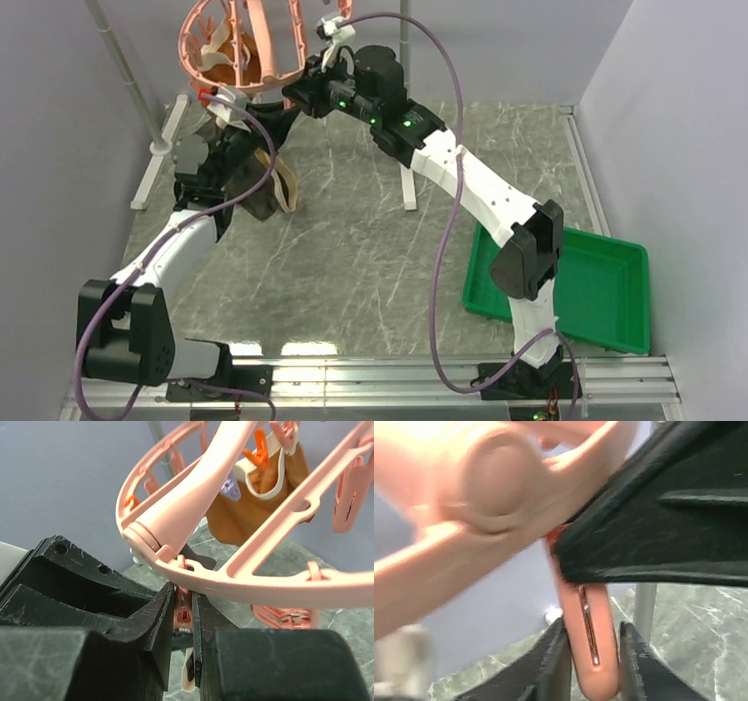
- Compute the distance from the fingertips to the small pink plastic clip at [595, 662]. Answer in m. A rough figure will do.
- 0.03 meters.
